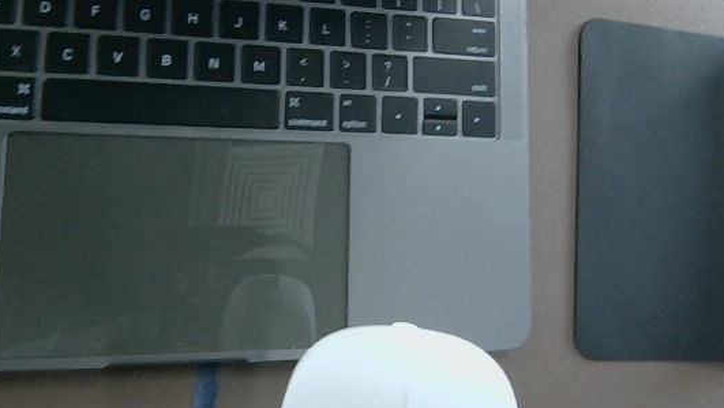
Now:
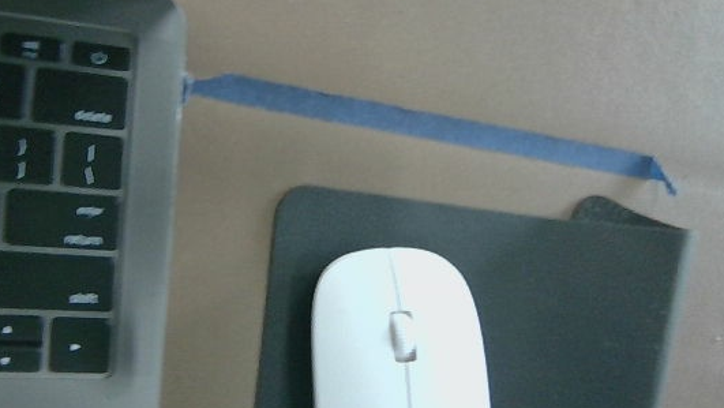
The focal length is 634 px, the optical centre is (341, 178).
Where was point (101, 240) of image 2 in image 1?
[487, 50]
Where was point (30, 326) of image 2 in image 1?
[450, 106]
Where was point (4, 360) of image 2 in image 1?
[437, 128]
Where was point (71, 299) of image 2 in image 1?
[472, 88]
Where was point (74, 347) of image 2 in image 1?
[476, 120]
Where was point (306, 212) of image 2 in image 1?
[597, 36]
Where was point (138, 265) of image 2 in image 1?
[509, 66]
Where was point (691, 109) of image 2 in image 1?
out of view
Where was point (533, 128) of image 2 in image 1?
out of view
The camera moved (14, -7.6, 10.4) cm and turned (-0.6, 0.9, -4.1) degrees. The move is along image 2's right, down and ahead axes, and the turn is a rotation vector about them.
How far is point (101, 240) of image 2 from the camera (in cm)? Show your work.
Same point in image 1: (487, 50)
Lens distortion: small
With the camera's turn undone = (487, 50) rotated by (0.6, -0.9, 4.1) degrees = (486, 54)
Shift in x = 486 - 101 = 385 px
Pixels from centre = 486 - 341 = 145 px
Depth = (focal length * move right - pixels from centre * move ahead) / shift = (634 * 14 - 145 * 10.4) / 385 = (8876 - 1508) / 385 = 7368 / 385 = 19.1 cm
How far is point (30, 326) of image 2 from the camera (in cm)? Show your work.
Same point in image 1: (450, 106)
Lens distortion: small
With the camera's turn undone = (450, 106) rotated by (0.6, -0.9, 4.1) degrees = (445, 107)
Shift in x = 445 - 30 = 415 px
Pixels from centre = 445 - 341 = 104 px
Depth = (focal length * move right - pixels from centre * move ahead) / shift = (634 * 14 - 104 * 10.4) / 415 = (8876 - 1081.6) / 415 = 7794.4 / 415 = 18.8 cm
